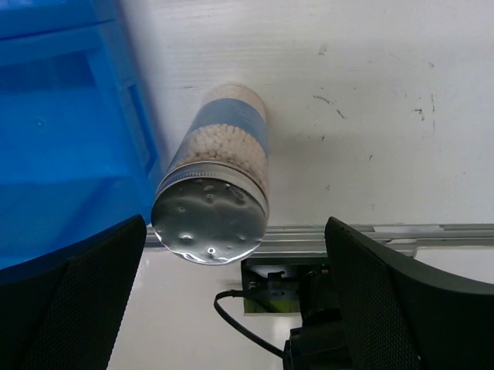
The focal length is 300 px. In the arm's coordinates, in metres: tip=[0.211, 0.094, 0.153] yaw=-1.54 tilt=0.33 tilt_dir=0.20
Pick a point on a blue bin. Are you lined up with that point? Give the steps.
Blue bin: at (81, 169)
Going straight down, the gripper lands at: (234, 223)
Offset right in the image: about -0.172 m
Offset up in the image: about -0.056 m, after correcting for the viewing angle (in raw pixels, the point is above the landing spot)
Image right, in the arm's axes = (cos(yaw), sin(yaw)) = (cos(-1.54), sin(-1.54)) = (0.031, -1.000)
Image up, in the arm's axes = (-sin(yaw), cos(yaw)) = (1.000, 0.031)
Move = offset right * image right + offset up * image up = -0.172 * (0.031, -1.000) + (-0.056) * (1.000, 0.031) = (-0.061, 0.170) m
Target = tip + move = (0.211, 0.094) + (-0.061, 0.170) = (0.150, 0.264) m
Length of the move = sqrt((-0.061)^2 + 0.170^2) = 0.181 m
Lined up (within 0.02 m)? 0.181 >= 0.02, so no
